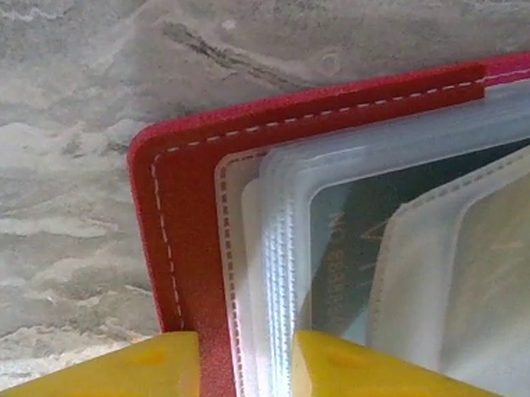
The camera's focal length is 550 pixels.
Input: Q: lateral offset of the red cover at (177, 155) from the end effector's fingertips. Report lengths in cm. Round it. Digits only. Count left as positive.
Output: 1
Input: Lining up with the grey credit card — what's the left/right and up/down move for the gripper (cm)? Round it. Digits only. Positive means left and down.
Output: (-2, -3)
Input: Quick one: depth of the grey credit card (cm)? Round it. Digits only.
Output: 8
